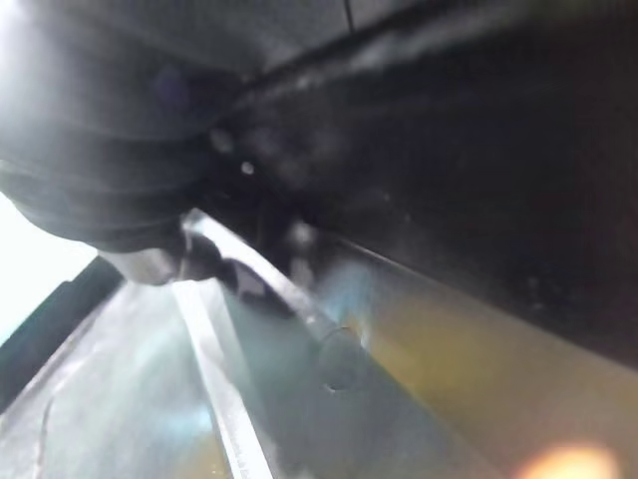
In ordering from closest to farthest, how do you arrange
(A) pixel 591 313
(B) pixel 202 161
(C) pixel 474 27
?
1. (C) pixel 474 27
2. (A) pixel 591 313
3. (B) pixel 202 161

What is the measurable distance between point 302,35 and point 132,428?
0.08 metres

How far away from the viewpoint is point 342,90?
2.7 centimetres

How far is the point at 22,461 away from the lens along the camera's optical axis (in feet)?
0.20

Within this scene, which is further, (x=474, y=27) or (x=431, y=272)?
(x=431, y=272)

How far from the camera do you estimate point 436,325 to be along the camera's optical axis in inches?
2.45

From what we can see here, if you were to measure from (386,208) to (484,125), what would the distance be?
43 mm

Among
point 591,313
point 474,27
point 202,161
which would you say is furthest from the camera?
point 202,161

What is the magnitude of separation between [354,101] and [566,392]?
0.05m

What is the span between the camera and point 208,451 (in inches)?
2.53

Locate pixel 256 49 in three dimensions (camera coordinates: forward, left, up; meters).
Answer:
(0.025, 0.004, 0.017)

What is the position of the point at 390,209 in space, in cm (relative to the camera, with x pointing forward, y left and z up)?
(6.4, -1.7, 0.9)

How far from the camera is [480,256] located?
59 mm

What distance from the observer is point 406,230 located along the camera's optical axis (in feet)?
0.22

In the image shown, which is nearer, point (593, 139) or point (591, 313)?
point (593, 139)

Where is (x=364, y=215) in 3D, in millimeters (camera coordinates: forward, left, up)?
(71, -13, 9)

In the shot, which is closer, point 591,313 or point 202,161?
point 591,313

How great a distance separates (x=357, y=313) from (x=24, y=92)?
69 mm

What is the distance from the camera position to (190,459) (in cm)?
6.8

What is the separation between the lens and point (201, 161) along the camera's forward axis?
7.0cm

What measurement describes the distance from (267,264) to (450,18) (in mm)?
74

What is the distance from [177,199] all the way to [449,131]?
0.201 ft

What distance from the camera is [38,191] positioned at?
1.72 inches
